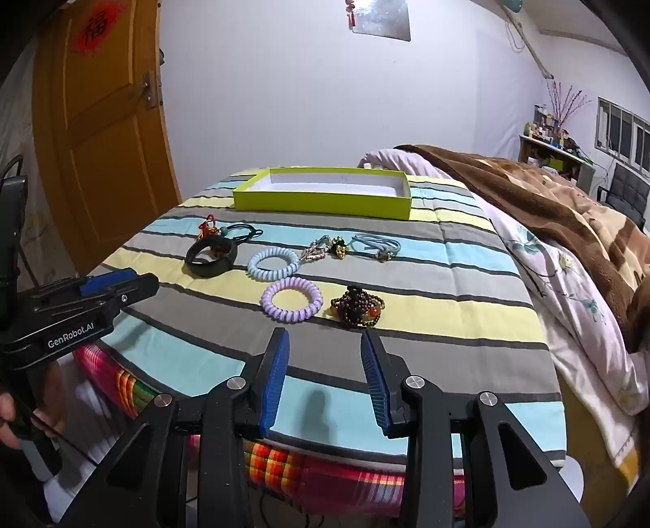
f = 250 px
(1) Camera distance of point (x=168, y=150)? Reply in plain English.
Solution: 0.870 m, roughly.
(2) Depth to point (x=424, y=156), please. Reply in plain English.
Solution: 0.710 m from the camera.
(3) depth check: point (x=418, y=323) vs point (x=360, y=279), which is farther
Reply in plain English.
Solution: Looks like point (x=360, y=279).
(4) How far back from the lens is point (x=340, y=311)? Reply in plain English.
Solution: Maybe 0.197 m.
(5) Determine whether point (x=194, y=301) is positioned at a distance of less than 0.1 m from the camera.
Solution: No.
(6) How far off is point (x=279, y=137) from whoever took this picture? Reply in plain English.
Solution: That's 1.255 m.
